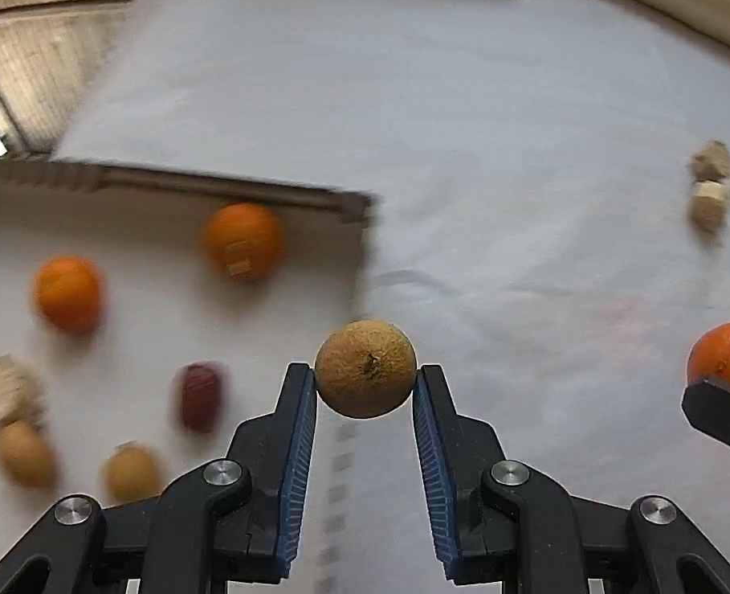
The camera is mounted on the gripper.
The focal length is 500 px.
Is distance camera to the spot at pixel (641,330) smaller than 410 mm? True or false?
true
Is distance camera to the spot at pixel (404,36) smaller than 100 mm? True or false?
false
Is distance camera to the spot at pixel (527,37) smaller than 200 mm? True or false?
false
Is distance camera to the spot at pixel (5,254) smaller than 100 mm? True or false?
false
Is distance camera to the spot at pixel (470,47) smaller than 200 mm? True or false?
false
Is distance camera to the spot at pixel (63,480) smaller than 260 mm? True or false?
true
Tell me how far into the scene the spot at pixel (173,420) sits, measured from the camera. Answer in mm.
roughly 185 mm
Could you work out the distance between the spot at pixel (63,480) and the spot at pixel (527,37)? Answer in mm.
roughly 389 mm
